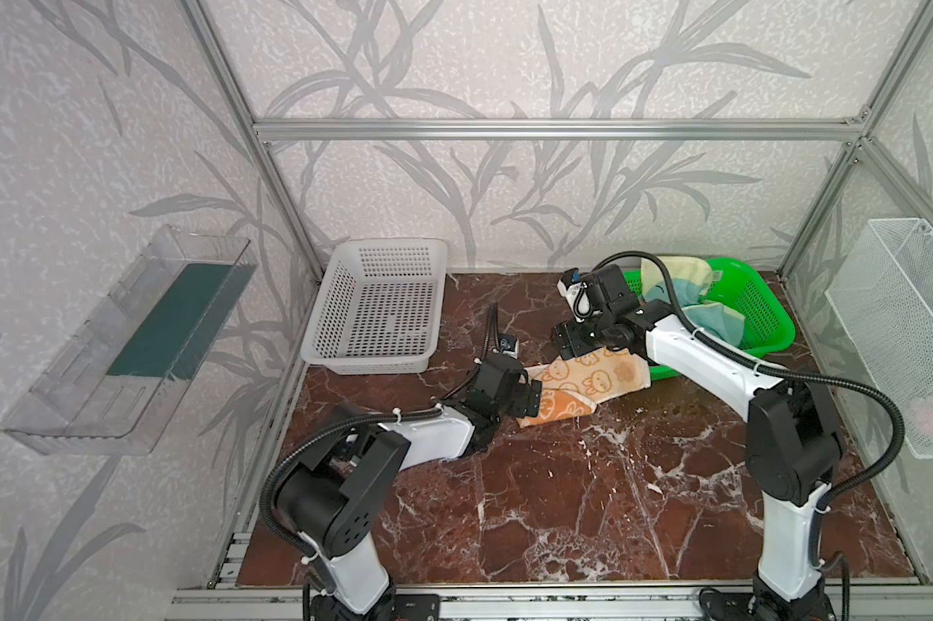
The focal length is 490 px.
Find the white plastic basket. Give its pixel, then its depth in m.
(379, 311), 1.156 m
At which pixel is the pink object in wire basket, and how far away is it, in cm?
(926, 417), 76.9 cm
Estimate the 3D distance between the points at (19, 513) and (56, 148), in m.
0.43
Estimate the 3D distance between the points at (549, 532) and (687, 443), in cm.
31.7
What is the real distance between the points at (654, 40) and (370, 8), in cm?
49.2
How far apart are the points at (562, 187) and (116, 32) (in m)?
0.78
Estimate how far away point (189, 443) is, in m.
0.82
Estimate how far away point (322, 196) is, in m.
1.11
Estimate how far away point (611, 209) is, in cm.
114.8
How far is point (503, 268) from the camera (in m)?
1.27
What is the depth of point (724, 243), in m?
1.23
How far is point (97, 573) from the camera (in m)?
0.65
